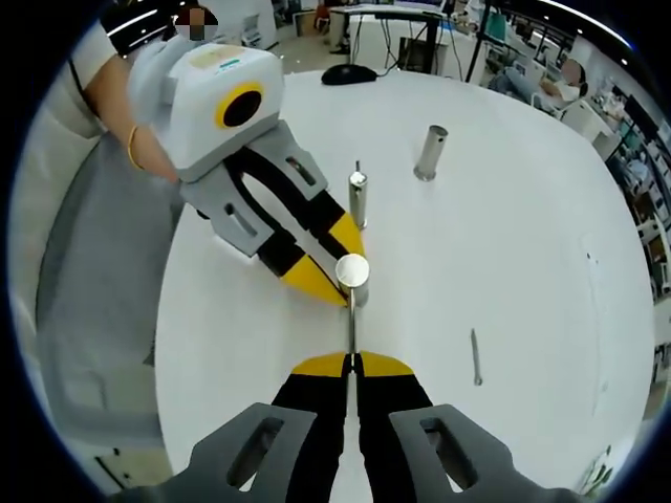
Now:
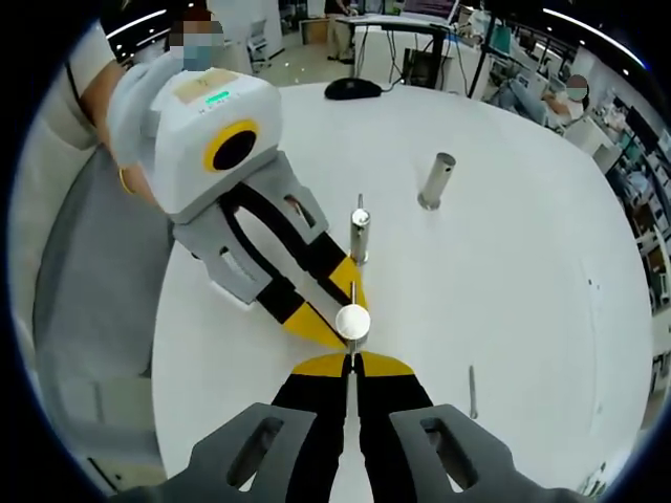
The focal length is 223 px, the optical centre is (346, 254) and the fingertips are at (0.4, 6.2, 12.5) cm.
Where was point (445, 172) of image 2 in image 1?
[438, 142]
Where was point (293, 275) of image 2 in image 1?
[294, 229]
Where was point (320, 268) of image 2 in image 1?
[320, 225]
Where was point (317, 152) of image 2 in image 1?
[315, 131]
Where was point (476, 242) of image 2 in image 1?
[472, 211]
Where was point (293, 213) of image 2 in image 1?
[294, 173]
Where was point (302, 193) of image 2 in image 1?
[303, 155]
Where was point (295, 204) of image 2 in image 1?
[295, 166]
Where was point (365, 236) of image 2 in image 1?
[363, 198]
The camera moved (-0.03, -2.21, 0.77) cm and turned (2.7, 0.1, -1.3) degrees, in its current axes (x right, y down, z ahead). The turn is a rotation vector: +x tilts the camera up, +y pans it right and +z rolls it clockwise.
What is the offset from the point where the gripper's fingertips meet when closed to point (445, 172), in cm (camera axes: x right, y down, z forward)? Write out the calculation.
Same point in image 1: (438, 142)
Lens distortion: too large to triangulate
Depth ~ 18.1 cm
Right of the camera ~ 9.1 cm
Down from the camera ~ -7.6 cm
From the fingertips = (right, down, depth) - fingertips = (9.1, -7.6, 18.1) - (0.4, 6.2, 12.5) = (8.7, -13.8, 5.6) cm
Would the fingertips close on that exact spot? no
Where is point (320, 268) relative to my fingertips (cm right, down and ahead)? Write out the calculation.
Same point in image 1: (320, 225)
Lens distortion: small
Without the rotation = (320, 225) rotated by (-2.7, -0.1, 1.3) degrees = (320, 235)
Disparity in y = 235 - 268 = -33 px
Pixels from centre = 235 - 254 = -19 px
Depth = (focal length * move down - pixels from centre * move ahead) / disparity = (223 * (-2.21) - (-19) * 0.77) / (-33) = (-492.83 - (-14.63)) / (-33) = -478.2 / (-33) = 14.5 cm
Right of the camera = (x - centre x) * depth / focal length = (320 - 346) * 14.5 / 223 = -1.7 cm
Down from the camera = (y - centre y) * depth / focal length = (268 - 254) * 14.5 / 223 = 0.9 cm
From the fingertips = (right, down, depth) - fingertips = (-1.7, 0.9, 14.5) - (0.4, 6.2, 12.5) = (-2.1, -5.3, 2.0) cm
Would the fingertips close on that exact spot? no
